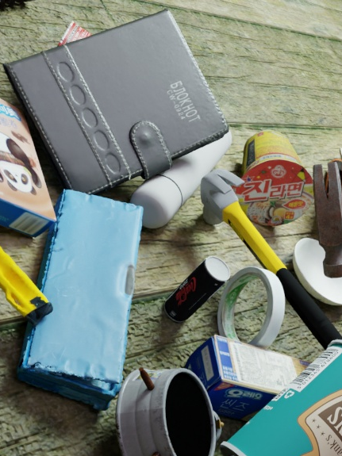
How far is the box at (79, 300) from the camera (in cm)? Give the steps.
Edges: (108, 198), (62, 396)
Actual size parallel to the image plane ≈ 19.2 cm
Size in the image = √((108 - 62)² + (396 - 198)²) = 203 px
Focal length ≈ 730 px
Distance from the camera = focal length × actual size / size in the image = 730 × 19.2 / 203 = 69.0 cm
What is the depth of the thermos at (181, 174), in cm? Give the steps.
Edges: (142, 222), (231, 133)
Actual size parallel to the image plane ≈ 15.2 cm
Size in the image = √((231 - 142)² + (222 - 133)²) = 126 px
Distance from the camera = focal length × actual size / size in the image = 730 × 15.2 / 126 = 88.1 cm
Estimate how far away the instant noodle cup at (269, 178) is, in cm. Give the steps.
Edges: (273, 130), (273, 226)
Actual size parallel to the image plane ≈ 12.8 cm
Size in the image = 226 - 130 = 96 px
Distance from the camera = focal length × actual size / size in the image = 730 × 12.8 / 96 = 97.3 cm
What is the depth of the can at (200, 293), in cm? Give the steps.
Edges: (167, 317), (224, 261)
Actual size parallel to the image plane ≈ 8.2 cm
Size in the image = √((224 - 167)² + (317 - 261)²) = 80 px
Distance from the camera = focal length × actual size / size in the image = 730 × 8.2 / 80 = 74.8 cm
